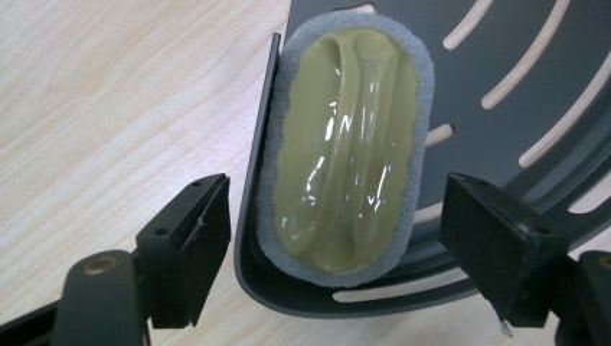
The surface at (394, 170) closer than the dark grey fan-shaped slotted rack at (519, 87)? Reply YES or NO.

YES

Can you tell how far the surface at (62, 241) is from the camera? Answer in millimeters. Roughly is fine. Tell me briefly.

178 mm or so.

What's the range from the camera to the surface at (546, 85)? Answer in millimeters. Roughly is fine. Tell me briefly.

178 mm or so.

